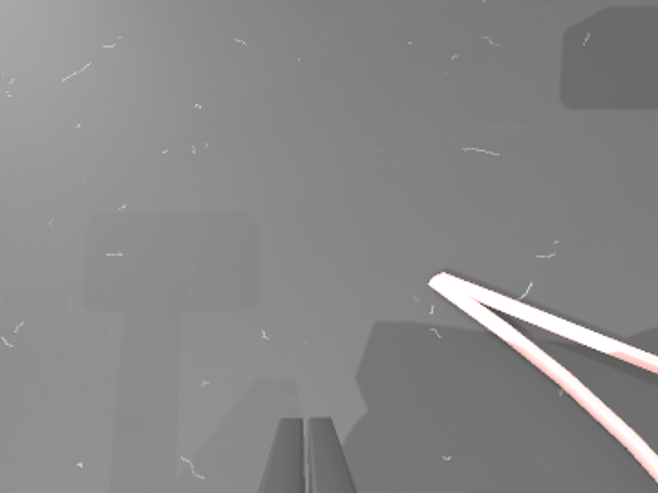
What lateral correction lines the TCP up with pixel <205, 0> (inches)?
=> left by 1.5 inches
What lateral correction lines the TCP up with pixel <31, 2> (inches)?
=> left by 4.5 inches
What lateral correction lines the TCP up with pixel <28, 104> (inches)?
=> left by 4.0 inches
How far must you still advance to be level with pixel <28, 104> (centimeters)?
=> 12.8 centimeters
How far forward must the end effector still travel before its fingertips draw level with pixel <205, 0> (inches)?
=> 6.6 inches
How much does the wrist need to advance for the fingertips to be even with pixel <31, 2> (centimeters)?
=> 17.6 centimeters
